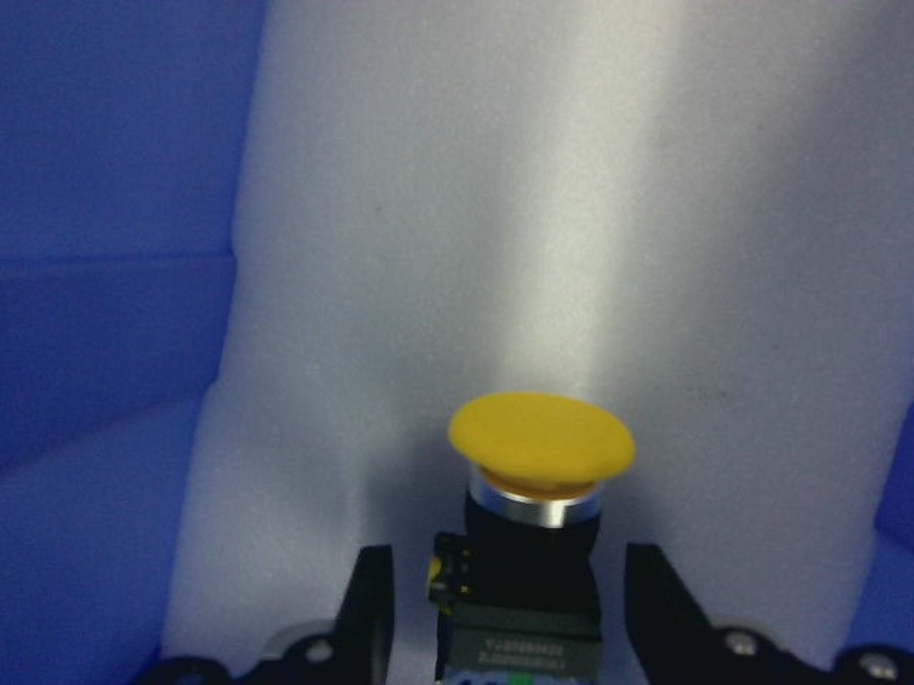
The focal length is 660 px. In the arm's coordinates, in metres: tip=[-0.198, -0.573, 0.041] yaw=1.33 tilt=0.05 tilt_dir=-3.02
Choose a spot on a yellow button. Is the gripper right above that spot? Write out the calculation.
Yellow button: at (540, 441)
Going straight down, the gripper lands at: (508, 581)
Offset right in the picture ≈ 0.008 m
Offset up in the picture ≈ 0.036 m
Picture right, in the arm's axes = (cos(yaw), sin(yaw)) = (cos(1.33), sin(1.33)) = (0.238, 0.971)
Picture up, in the arm's axes = (-sin(yaw), cos(yaw)) = (-0.971, 0.238)
Move = offset right * picture right + offset up * picture up = 0.008 * (0.238, 0.971) + 0.036 * (-0.971, 0.238) = (-0.033, 0.016) m
Target = tip + move = (-0.198, -0.573) + (-0.033, 0.016) = (-0.231, -0.557) m
Length of the move = sqrt((-0.033)^2 + 0.016^2) = 0.037 m
Lined up (within 0.02 m)? 0.037 >= 0.02, so no
